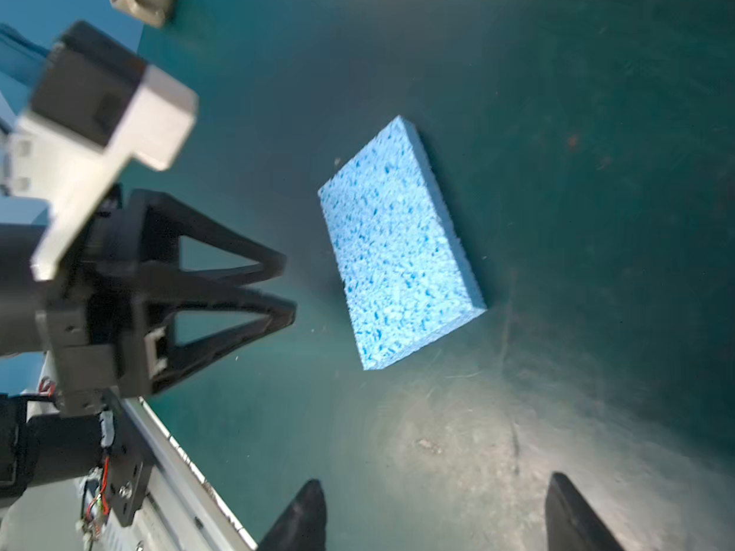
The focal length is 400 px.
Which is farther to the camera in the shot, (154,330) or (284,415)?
(284,415)

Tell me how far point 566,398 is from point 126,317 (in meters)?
0.21

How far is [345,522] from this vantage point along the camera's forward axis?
0.800ft

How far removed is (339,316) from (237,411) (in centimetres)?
12.9

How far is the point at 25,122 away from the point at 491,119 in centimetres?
20.1

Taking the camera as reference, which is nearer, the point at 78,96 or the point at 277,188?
the point at 78,96

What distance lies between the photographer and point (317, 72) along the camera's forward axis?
0.33 metres

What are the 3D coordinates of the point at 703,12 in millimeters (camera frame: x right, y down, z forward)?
(142, -104, 147)

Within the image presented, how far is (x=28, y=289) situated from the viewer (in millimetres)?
199

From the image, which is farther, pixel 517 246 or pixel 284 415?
pixel 284 415

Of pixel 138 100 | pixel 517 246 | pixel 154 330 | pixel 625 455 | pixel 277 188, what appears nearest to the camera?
pixel 625 455

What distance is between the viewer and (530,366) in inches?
7.05

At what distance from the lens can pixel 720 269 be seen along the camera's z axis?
0.437ft

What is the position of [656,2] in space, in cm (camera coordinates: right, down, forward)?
(13.0, -11.6, 16.0)

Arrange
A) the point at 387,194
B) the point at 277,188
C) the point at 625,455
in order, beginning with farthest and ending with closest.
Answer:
the point at 277,188
the point at 387,194
the point at 625,455

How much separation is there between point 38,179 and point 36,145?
14mm

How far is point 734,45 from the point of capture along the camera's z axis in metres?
0.14

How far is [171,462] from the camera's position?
39.3 centimetres

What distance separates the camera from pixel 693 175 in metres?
0.14

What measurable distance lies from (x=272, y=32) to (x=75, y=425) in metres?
0.41

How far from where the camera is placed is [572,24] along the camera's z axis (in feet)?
0.61

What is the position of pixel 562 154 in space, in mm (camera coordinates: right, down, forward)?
(96, -55, 181)

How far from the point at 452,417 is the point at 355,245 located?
11.1 cm
